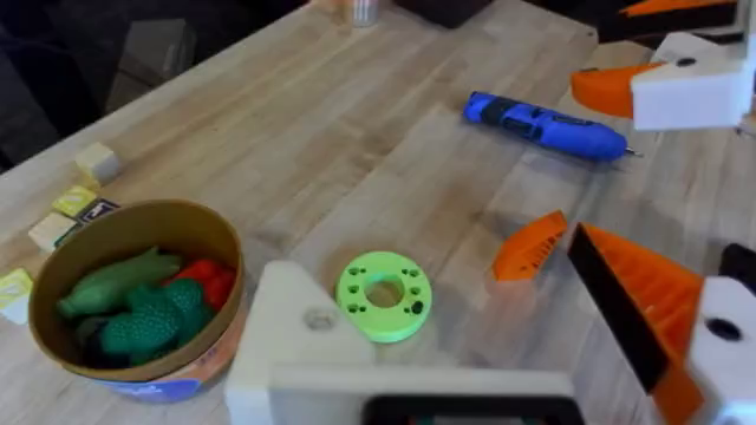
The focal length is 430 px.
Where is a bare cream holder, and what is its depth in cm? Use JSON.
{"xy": [295, 342], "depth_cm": 10.1}
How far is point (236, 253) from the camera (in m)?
0.338
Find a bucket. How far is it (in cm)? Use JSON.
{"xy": [130, 294], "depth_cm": 30.9}
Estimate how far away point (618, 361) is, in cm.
39.6
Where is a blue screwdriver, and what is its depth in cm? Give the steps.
Location: (543, 124)
Edge pixels: (542, 146), (553, 110)
Size in pixels = sqrt((553 - 542)^2 + (146 - 110)^2) = 38 px
Physical size: about 4.7 cm
Distance = focal length * physical size / size in pixels = 430 * 4.7 / 38 = 53.2 cm
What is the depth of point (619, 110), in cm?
27.4
